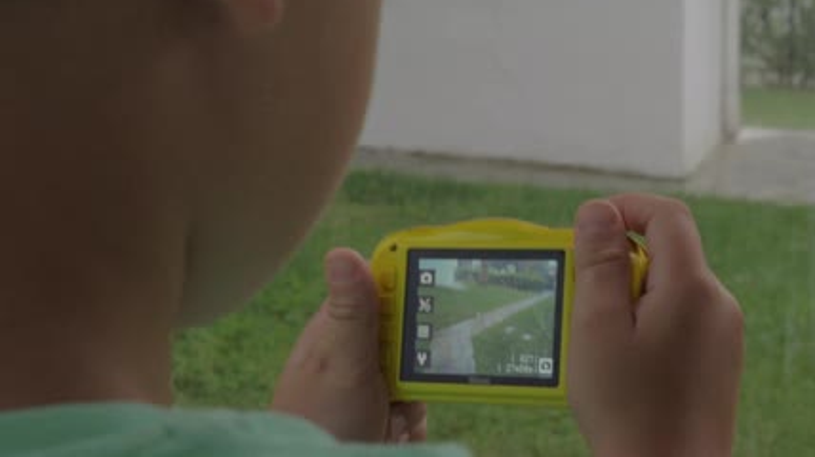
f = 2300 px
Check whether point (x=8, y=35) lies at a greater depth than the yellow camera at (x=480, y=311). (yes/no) no
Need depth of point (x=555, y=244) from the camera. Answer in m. about 0.896m
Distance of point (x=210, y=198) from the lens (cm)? about 65.0cm
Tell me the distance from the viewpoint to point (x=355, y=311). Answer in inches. about 35.4in
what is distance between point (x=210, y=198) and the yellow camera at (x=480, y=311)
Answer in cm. about 29.1cm
